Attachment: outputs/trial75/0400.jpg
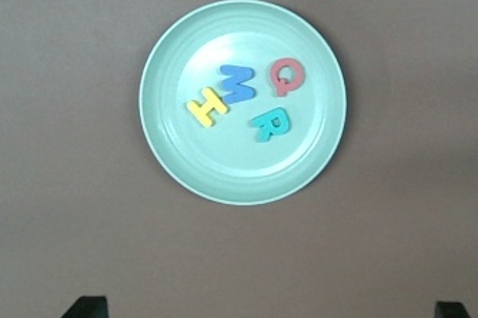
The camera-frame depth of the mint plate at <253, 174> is 559mm.
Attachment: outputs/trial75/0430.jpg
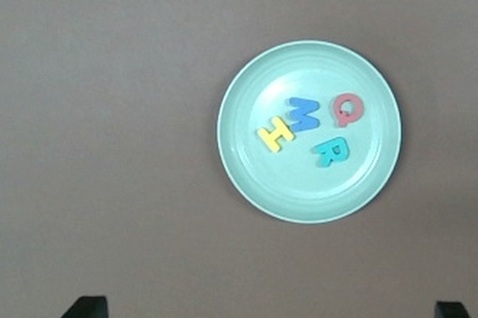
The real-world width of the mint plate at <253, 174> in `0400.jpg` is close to 202mm.
